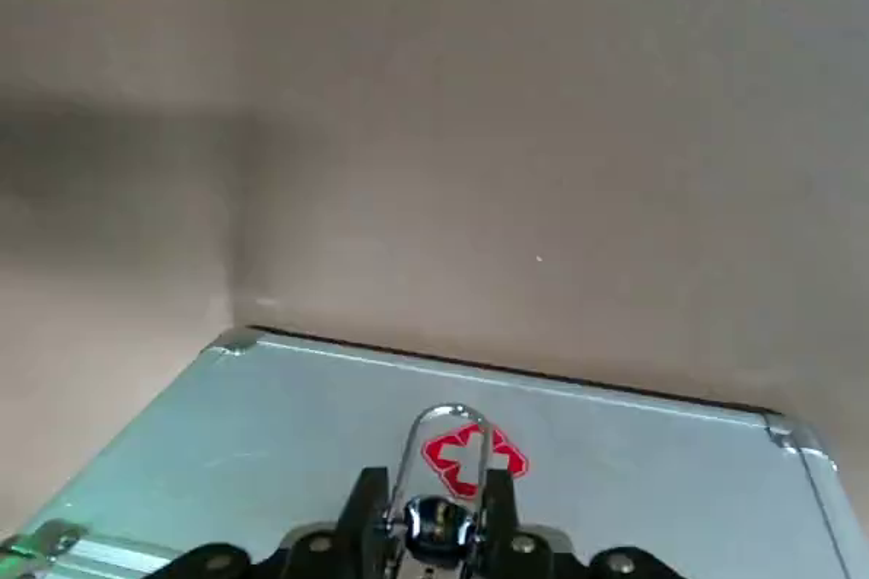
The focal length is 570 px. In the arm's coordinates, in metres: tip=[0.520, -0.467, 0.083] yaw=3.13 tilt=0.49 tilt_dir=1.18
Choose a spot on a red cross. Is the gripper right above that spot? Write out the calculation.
Red cross: at (473, 458)
Spot straight below the gripper: (439, 499)
Gap right in the picture ≈ 0.003 m
Gap up in the picture ≈ -0.012 m, ignoring height (the point only appears above the landing spot because of the viewpoint)
Picture right, in the arm's axes = (cos(yaw), sin(yaw)) = (cos(3.13), sin(3.13)) = (-1.000, 0.012)
Picture up, in the arm's axes = (-sin(yaw), cos(yaw)) = (-0.012, -1.000)
Move = gap right × picture right + gap up × picture up = 0.003 × (-1.000, 0.012) + (-0.012) × (-0.012, -1.000) = (-0.003, 0.012) m
Target = tip + move = (0.520, -0.467) + (-0.003, 0.012) = (0.517, -0.455) m
Distance to move = √((-0.003)² + 0.012²) = 0.012 m
Lined up (within 0.02 m)? 0.012 < 0.02, so yes
